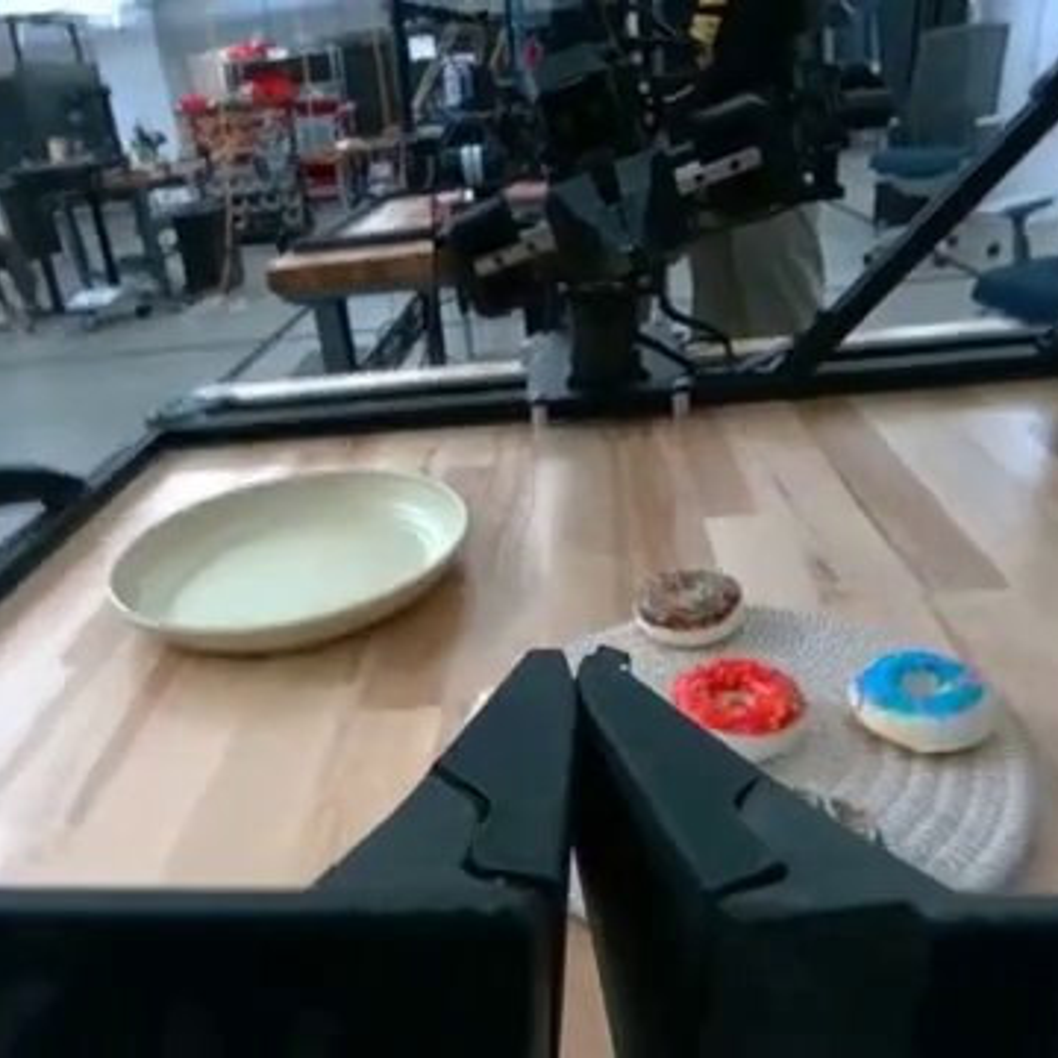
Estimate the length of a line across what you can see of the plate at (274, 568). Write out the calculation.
Real span ≈ 19.5 cm
Edge pixels: (114, 600), (465, 525)
Span in the image = √((465 − 114)² + (600 − 525)²) = 359 px
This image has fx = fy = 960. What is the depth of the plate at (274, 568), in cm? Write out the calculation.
Depth = focal length × real span ÷ span in the image = 960 × 19.5 ÷ 359 = 52.1 cm
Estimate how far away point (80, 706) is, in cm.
45.5
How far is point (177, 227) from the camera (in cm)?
490.7
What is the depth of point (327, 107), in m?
4.706
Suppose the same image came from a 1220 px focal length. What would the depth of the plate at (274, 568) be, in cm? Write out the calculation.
Depth = focal length × real span ÷ span in the image = 1220 × 19.5 ÷ 359 = 66.3 cm
